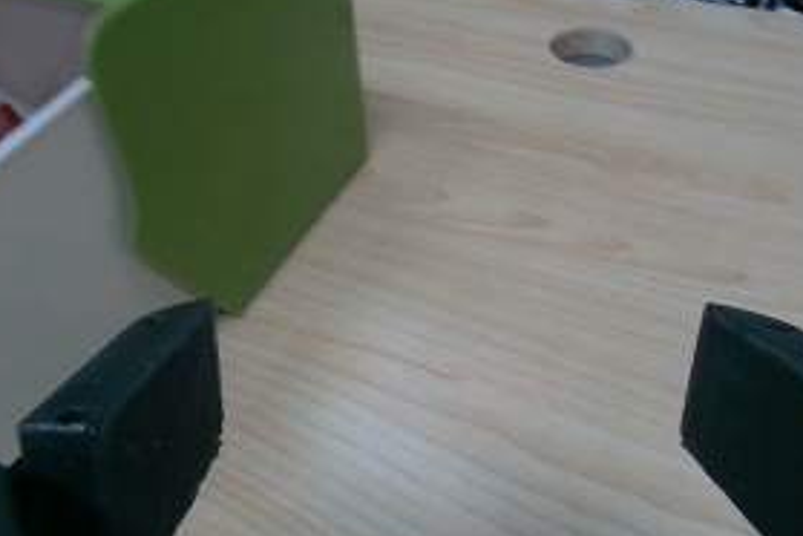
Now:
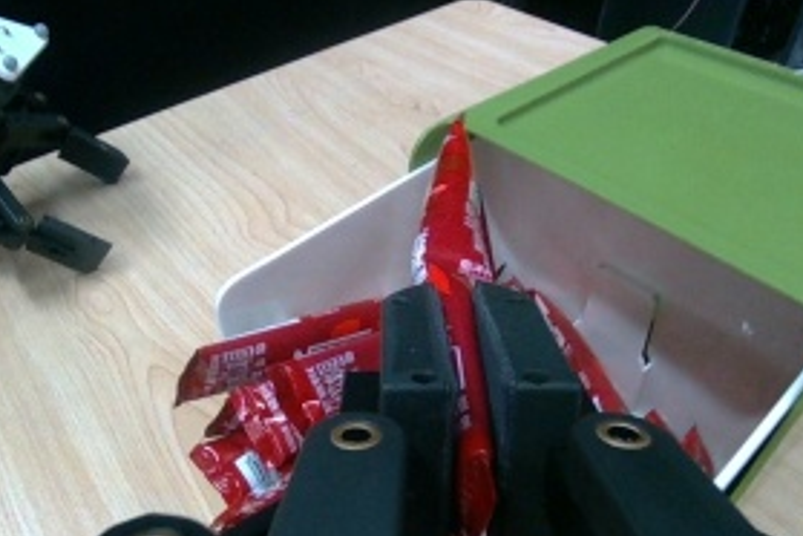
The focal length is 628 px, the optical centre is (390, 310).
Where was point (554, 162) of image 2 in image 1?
out of view
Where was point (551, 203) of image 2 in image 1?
out of view
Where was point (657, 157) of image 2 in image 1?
out of view
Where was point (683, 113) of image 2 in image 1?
out of view
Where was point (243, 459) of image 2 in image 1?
out of view
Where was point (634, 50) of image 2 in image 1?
out of view
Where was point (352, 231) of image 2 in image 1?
out of view
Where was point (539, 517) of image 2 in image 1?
on the gripper
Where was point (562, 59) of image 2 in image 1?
out of view
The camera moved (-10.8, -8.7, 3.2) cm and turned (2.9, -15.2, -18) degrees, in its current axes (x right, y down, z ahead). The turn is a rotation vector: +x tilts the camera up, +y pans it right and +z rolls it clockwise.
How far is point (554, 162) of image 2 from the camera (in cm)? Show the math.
Same point in image 1: out of view, so can't triangulate
Depth ~ 19.9 cm
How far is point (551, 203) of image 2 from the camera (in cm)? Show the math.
Same point in image 1: out of view, so can't triangulate
Depth ~ 23.9 cm
